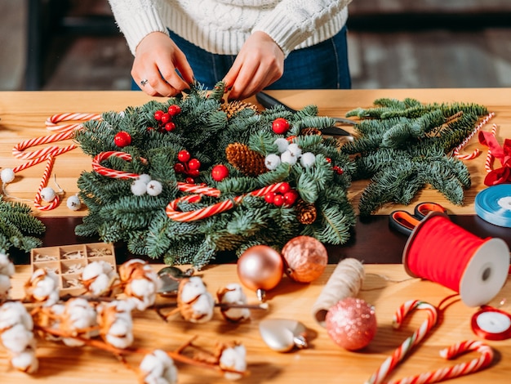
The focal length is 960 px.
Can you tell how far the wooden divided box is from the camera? 1.29 meters
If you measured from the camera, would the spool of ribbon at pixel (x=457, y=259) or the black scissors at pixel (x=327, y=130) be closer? the spool of ribbon
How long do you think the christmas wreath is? 0.37 meters
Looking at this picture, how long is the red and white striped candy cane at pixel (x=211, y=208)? 0.16 meters
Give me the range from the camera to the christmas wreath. 1.34 meters
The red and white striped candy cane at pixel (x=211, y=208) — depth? 1.26 meters
